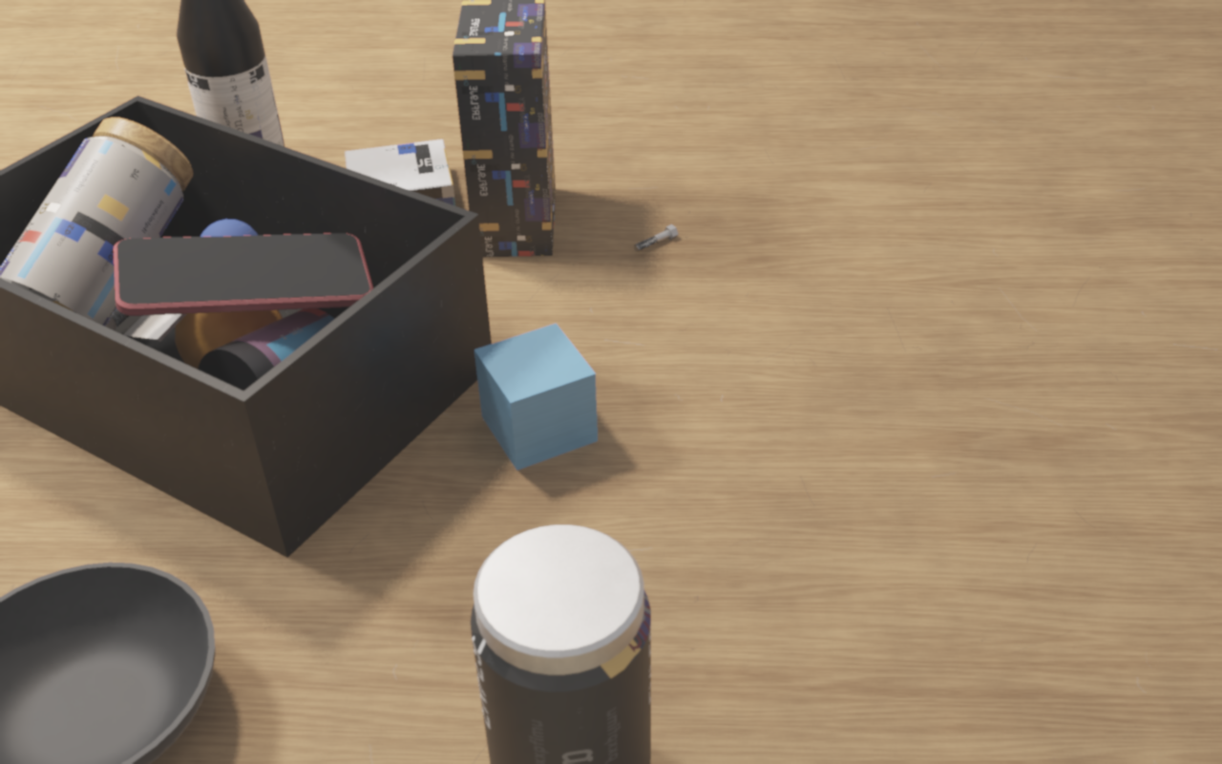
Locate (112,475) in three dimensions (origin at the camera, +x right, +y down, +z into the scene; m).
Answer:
(-0.306, 0.057, 0.779)

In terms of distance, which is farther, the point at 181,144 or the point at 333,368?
the point at 181,144

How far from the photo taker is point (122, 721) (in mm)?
639

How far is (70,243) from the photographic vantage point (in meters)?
0.773

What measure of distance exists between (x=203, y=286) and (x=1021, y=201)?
61.8 centimetres

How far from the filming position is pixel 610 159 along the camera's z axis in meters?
1.051

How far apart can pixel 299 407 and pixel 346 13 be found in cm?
70.5

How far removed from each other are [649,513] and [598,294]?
0.217m

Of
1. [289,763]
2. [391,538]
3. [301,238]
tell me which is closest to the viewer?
[289,763]

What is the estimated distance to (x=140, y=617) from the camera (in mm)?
676

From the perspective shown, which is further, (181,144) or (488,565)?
(181,144)

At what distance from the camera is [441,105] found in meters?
1.125

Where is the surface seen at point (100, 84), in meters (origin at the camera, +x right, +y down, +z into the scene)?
(-0.470, -0.274, 1.167)

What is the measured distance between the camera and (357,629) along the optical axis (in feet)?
2.249

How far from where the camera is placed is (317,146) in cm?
107.5

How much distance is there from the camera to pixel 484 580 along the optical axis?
1.698ft

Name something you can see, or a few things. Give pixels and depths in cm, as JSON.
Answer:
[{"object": "phone", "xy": [239, 273], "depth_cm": 75.8}, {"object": "box", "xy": [506, 124], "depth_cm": 87.4}]

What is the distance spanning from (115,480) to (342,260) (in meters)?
0.193
